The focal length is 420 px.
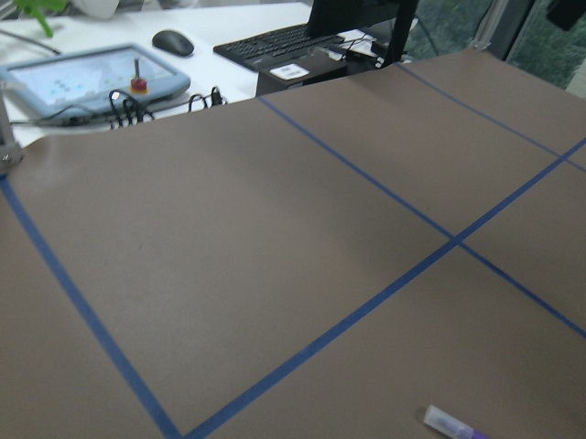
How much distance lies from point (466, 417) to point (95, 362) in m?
0.31

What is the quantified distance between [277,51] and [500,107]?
0.56 m

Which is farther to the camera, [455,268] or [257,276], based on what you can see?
[455,268]

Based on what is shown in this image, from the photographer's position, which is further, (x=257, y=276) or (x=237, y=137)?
(x=237, y=137)

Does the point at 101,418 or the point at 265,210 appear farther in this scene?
the point at 265,210

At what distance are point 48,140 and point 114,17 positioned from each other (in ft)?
2.50

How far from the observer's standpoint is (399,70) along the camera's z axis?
93.9 cm

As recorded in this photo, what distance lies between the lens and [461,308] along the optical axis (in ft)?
1.48

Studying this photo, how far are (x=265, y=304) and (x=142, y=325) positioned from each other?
0.11 meters

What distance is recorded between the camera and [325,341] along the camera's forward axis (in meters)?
0.39

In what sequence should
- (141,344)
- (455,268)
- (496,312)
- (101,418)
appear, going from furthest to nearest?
(455,268) > (496,312) > (141,344) > (101,418)

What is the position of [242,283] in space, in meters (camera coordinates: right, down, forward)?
(-0.050, 0.062, 0.418)

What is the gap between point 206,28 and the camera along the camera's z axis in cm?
118.7

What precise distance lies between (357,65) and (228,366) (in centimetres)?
89.4

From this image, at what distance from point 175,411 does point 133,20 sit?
3.665ft

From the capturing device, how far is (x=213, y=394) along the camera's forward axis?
0.33 m

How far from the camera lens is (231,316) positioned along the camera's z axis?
38.8 centimetres

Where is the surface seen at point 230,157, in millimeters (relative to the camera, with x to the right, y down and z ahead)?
(-84, -86, 571)

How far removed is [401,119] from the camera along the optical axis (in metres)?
0.76

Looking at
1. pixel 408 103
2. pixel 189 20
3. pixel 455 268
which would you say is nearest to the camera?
pixel 455 268

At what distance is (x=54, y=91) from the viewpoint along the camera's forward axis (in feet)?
2.46

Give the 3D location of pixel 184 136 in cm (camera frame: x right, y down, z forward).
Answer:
(-15.0, -11.7, 58.7)

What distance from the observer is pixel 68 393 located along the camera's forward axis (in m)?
0.31
